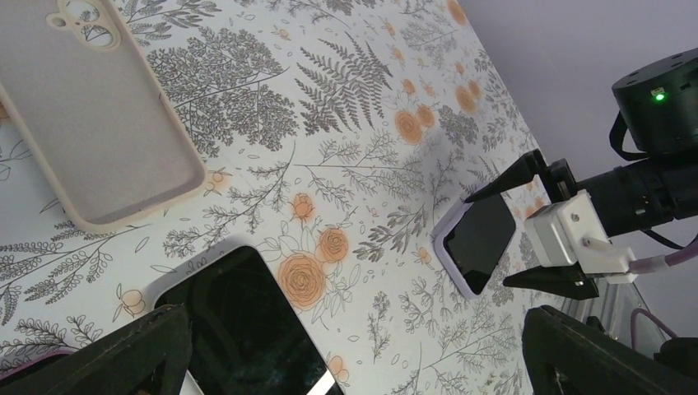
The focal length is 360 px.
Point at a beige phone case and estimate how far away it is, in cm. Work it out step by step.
Location: (93, 115)
Edge pixels: (24, 138), (147, 68)
Span in pixels = sqrt((147 - 24)^2 + (138 - 68)^2) = 142 px
Actual span: about 8.1 cm
Distance = focal length * actual span / span in pixels = 360 * 8.1 / 142 = 20.5 cm
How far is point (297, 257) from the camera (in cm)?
26.3
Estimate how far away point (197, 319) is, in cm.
20.2
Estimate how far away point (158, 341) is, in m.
0.08
